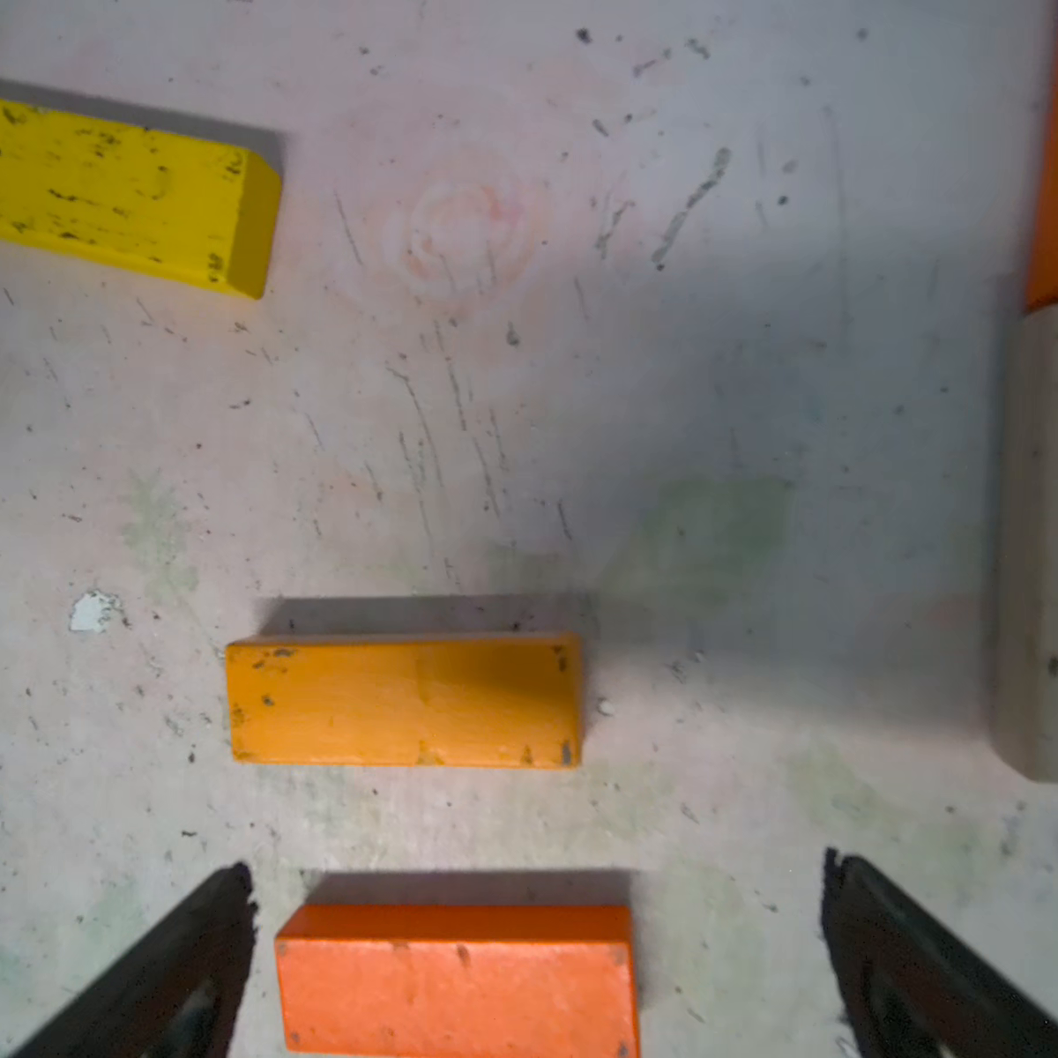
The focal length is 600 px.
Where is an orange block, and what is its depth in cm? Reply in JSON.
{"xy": [425, 982], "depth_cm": 14.5}
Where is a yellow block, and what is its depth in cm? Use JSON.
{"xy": [160, 204], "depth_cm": 14.4}
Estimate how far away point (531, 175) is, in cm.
14.3
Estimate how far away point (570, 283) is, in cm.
14.3
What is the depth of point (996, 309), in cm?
12.9
